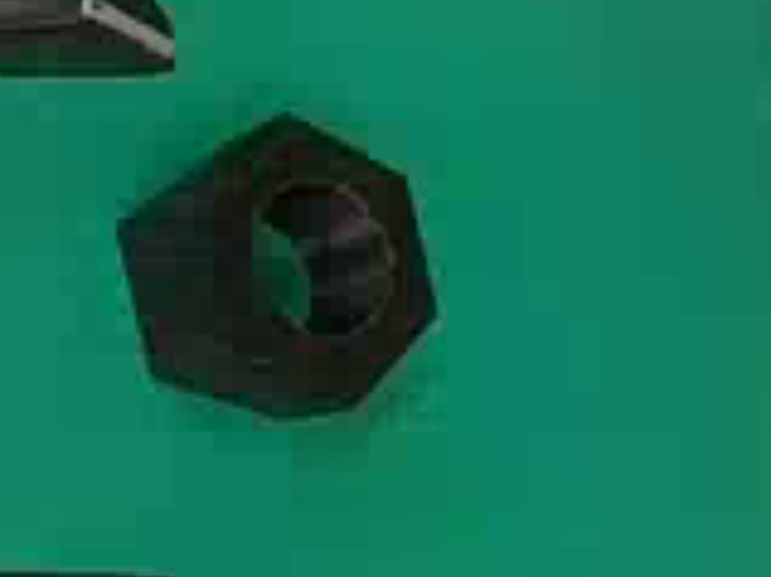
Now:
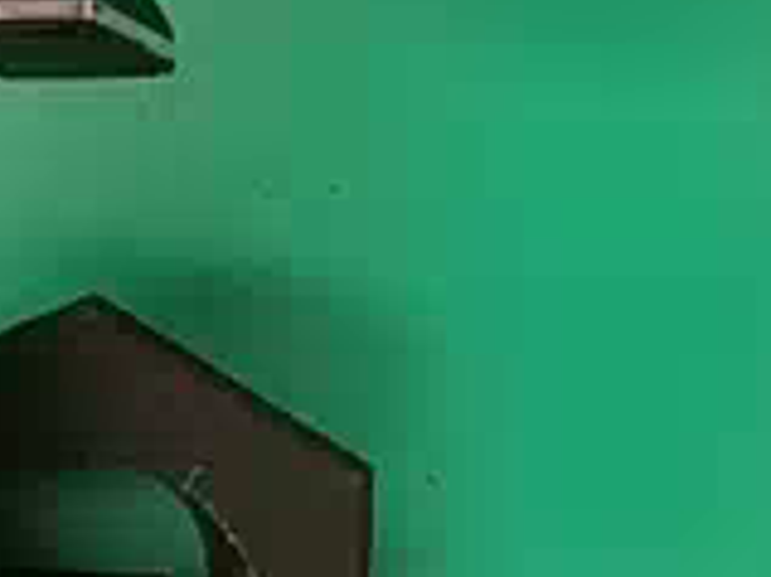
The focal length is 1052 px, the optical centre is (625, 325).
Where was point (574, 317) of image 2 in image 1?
[434, 118]
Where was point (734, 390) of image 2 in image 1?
[517, 148]
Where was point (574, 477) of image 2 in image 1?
[455, 202]
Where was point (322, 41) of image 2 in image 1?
out of view
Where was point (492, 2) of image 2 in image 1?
out of view
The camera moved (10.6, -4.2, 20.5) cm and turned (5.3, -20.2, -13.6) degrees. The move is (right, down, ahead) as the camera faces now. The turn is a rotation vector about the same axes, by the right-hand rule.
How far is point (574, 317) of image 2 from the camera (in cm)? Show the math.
In image 1: (434, 118)
Lens distortion: small
Without the rotation = (434, 118) rotated by (-5.3, 20.2, 13.6) degrees = (848, 222)
Shift in x = 848 - 574 = 274 px
Pixels from centre = 848 - 625 = 223 px
Depth = (focal length · move right - pixels from centre · move ahead) / shift = (1052 · 10.6 - 223 · 20.5) / 274 = (11151.2 - 4571.5) / 274 = 6579.7 / 274 = 24.0 cm
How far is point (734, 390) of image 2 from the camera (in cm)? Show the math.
In image 1: (517, 148)
Lens distortion: small
Without the rotation = (517, 148) rotated by (-5.3, 20.2, 13.6) degrees = (924, 267)
Shift in x = 924 - 734 = 190 px
Pixels from centre = 924 - 625 = 299 px
Depth = (focal length · move right - pixels from centre · move ahead) / shift = (1052 · 10.6 - 299 · 20.5) / 190 = (11151.2 - 6129.5) / 190 = 5021.7 / 190 = 26.4 cm
